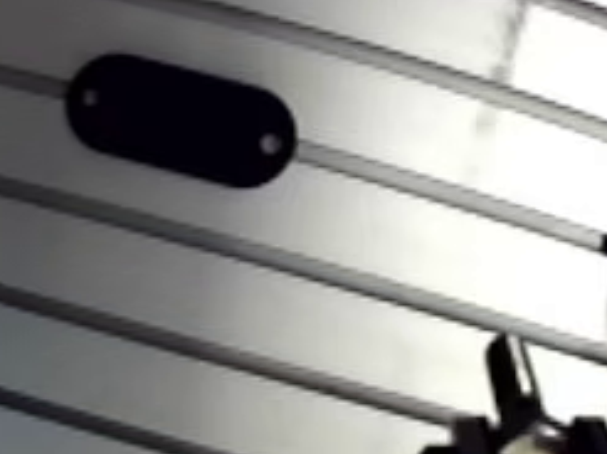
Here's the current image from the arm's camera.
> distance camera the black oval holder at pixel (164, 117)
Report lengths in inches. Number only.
15
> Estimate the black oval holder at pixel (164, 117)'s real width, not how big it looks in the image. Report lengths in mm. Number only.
44
